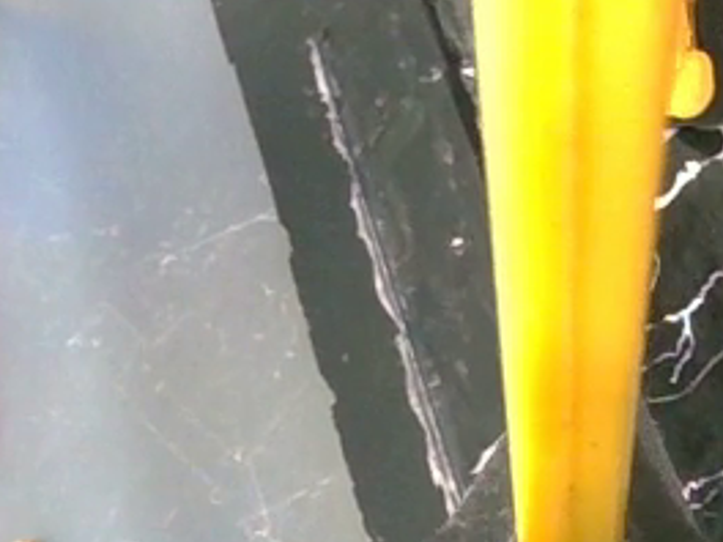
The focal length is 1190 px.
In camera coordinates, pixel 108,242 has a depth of 720 millimeters.
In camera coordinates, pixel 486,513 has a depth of 113 millimeters.
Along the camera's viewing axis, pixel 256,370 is 588 millimeters out.
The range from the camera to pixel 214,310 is 623 millimeters.
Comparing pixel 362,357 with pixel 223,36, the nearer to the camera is pixel 362,357.
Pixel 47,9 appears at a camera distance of 824 millimeters.
